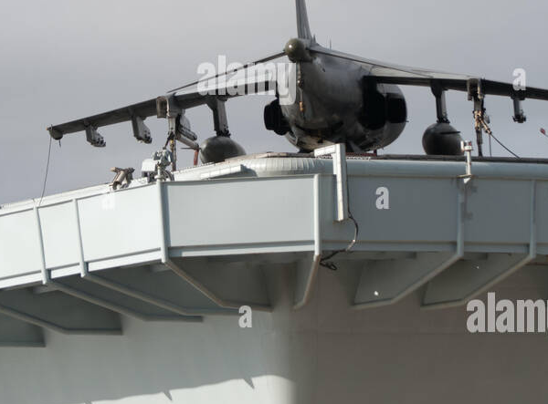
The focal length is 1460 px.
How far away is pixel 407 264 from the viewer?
71.9 feet

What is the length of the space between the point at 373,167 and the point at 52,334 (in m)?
7.38

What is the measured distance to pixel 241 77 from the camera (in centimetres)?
3323

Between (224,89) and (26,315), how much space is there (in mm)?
10560

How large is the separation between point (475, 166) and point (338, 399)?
4.26m

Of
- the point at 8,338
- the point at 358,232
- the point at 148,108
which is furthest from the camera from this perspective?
the point at 148,108

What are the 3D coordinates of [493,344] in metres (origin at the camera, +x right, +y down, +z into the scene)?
(3.54, 2.29, 23.76)

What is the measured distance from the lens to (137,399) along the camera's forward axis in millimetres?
25087

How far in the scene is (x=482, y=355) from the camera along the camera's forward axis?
78.1 feet

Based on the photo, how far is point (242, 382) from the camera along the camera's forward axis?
23.2 metres

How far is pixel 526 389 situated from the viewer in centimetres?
2430

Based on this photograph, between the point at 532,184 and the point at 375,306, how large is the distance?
10.2 feet

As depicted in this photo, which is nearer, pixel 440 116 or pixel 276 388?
pixel 276 388

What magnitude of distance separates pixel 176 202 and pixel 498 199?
15.3 ft

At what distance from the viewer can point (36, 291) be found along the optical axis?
24.2 metres

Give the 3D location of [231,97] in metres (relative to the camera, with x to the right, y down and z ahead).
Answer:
(-1.02, -2.53, 35.06)

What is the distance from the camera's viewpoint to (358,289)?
22.6 m

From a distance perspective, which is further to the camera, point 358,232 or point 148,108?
point 148,108

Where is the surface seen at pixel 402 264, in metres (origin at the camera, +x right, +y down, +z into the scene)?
(1.93, 0.93, 22.03)

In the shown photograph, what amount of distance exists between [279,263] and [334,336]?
1721mm

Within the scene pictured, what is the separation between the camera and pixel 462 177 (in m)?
21.0

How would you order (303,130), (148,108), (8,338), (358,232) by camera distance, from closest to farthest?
(358,232), (8,338), (303,130), (148,108)

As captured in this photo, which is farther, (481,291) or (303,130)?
(303,130)
